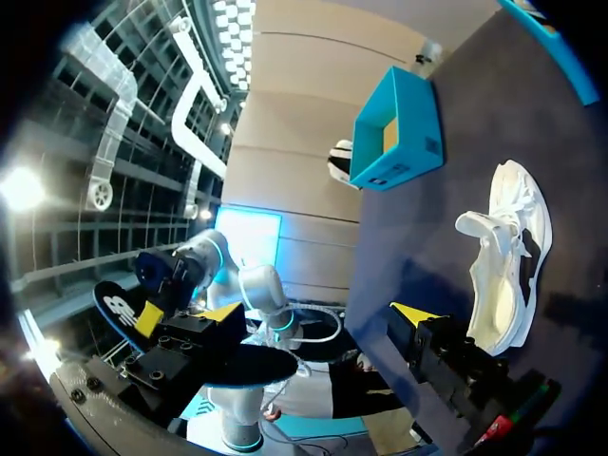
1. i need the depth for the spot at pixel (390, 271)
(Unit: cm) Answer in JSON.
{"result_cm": 62}
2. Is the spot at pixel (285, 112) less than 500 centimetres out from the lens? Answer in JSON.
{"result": true}
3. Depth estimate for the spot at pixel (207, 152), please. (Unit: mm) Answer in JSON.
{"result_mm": 4443}
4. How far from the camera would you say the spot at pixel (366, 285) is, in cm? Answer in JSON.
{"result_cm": 80}
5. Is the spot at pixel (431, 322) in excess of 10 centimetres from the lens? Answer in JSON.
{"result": false}
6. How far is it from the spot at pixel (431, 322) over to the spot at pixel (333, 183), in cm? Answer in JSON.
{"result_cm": 210}
